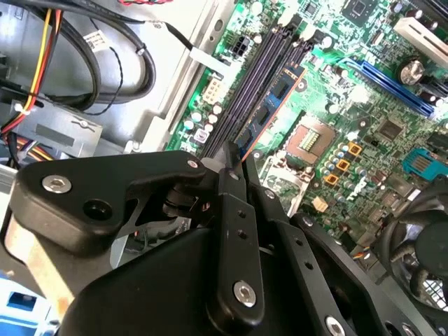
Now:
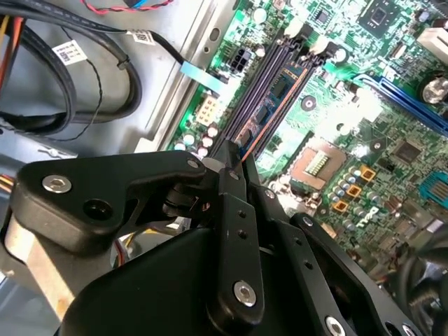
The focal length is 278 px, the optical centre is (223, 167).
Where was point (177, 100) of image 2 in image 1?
[186, 82]
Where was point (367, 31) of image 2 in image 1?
[349, 21]
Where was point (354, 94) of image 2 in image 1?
[340, 77]
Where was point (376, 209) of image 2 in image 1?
[364, 183]
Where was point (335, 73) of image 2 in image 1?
[323, 58]
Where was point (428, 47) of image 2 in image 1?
[403, 35]
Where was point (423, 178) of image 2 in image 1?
[405, 153]
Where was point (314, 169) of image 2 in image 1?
[307, 145]
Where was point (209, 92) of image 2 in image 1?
[214, 74]
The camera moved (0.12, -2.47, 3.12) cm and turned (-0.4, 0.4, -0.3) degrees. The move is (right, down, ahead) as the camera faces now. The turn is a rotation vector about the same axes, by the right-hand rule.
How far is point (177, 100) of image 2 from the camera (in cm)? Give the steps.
Match in image 1: (186, 82)
Lens distortion: small
With the camera's turn undone = (186, 82) rotated by (0.4, -0.4, 0.3) degrees = (184, 80)
Disparity in y = 80 − 100 = -20 px
Pixels from centre = 80 − 167 = -87 px
Depth = (focal length × move down − pixels from centre × move ahead) ÷ disparity = (278 × (-2.47) − (-87) × 3.12) ÷ (-20) = (-686.66 − (-271.44)) ÷ (-20) = -415.22 ÷ (-20) = 20.8 cm
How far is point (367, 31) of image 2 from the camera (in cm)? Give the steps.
Match in image 1: (349, 21)
Lens distortion: small
With the camera's turn undone = (349, 21) rotated by (0.4, -0.4, 0.3) degrees = (348, 20)
Disparity in x = 348 − 367 = -19 px
Pixels from centre = 348 − 223 = 125 px
Depth = (focal length × move right − pixels from centre × move ahead) ÷ disparity = (278 × 0.12 − 125 × 3.12) ÷ (-19) = (33.36 − 390) ÷ (-19) = -356.64 ÷ (-19) = 18.8 cm
